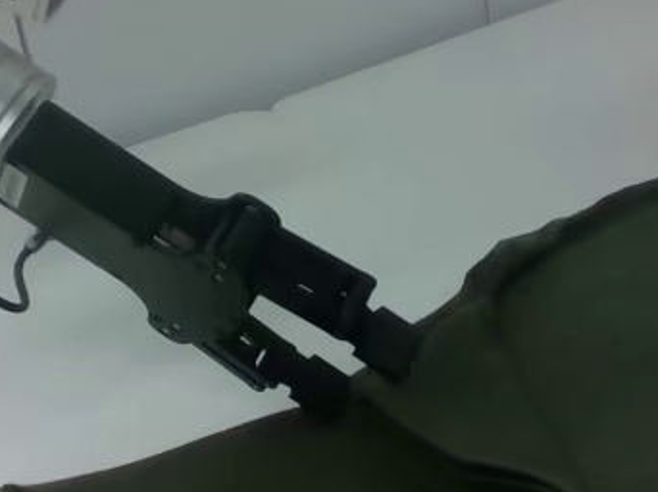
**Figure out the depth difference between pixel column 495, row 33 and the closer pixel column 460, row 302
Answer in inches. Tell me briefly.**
16.6 inches, approximately.

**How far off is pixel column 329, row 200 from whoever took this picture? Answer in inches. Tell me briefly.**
Close to 26.6 inches.

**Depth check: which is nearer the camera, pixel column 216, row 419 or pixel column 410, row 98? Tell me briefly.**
Pixel column 216, row 419 is closest.

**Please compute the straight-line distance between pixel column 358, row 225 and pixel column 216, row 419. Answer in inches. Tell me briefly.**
~7.5 inches

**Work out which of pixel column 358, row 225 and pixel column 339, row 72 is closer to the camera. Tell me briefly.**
Pixel column 358, row 225, it seems.

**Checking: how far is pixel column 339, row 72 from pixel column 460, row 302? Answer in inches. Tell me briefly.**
My estimate is 17.4 inches.

